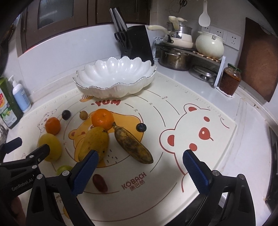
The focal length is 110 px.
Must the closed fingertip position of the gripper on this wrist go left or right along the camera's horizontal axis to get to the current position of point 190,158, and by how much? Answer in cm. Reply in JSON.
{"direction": "right", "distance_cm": 4.7}

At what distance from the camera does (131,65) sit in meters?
0.416

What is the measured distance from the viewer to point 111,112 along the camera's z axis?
27.1 cm

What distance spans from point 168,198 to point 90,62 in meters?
0.579

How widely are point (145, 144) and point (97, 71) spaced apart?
0.368 meters

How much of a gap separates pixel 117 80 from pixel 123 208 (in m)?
0.396

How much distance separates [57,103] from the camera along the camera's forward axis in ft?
0.982

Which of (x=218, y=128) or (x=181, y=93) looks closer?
(x=218, y=128)

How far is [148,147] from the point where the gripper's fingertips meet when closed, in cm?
7.6

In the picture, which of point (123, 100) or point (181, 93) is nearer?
point (123, 100)

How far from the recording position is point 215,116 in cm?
27.2

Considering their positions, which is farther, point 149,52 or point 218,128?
point 149,52

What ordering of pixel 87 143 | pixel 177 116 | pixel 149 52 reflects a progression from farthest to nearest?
1. pixel 149 52
2. pixel 177 116
3. pixel 87 143

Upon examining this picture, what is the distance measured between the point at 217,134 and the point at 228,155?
6.2 centimetres

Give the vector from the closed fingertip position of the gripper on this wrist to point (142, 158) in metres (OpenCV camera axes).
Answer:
(0.002, 0.026, 0.037)

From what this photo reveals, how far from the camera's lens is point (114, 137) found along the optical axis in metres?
0.217

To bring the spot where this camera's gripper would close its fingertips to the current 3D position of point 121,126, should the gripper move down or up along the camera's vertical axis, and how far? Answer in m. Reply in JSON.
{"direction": "up", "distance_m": 0.022}

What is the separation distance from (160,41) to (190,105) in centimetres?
48.2

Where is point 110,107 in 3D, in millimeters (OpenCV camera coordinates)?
(-83, -32, 283)

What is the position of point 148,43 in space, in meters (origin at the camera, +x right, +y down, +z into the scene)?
(0.037, -0.368, 0.421)

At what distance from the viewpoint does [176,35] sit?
402 mm

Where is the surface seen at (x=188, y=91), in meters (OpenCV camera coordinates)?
(0.179, -0.105, 0.364)

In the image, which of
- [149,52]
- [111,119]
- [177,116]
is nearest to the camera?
[111,119]

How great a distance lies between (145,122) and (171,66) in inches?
16.97

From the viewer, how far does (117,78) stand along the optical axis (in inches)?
15.74

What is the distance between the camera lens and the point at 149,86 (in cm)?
37.1

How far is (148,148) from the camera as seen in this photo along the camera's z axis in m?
0.201
